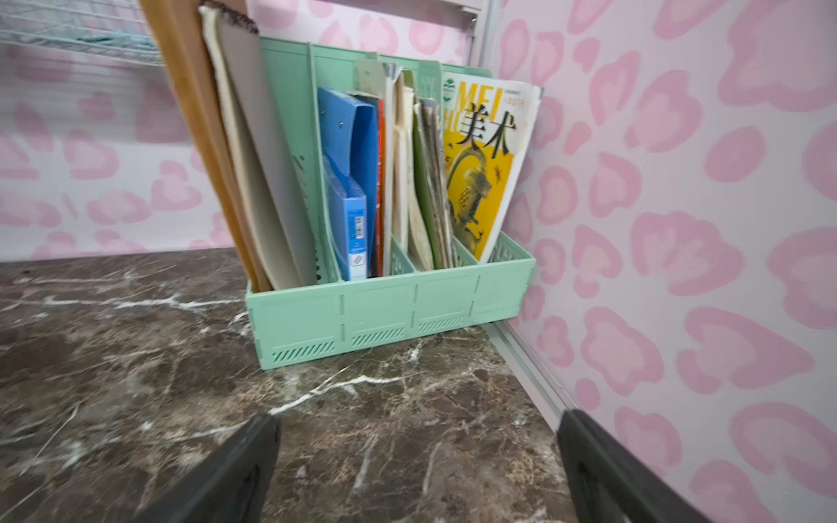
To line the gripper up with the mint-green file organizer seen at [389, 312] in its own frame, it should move 3 cm left and 10 cm down.
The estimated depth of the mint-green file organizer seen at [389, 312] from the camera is 32 cm.
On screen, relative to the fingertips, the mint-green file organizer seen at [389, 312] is higher.
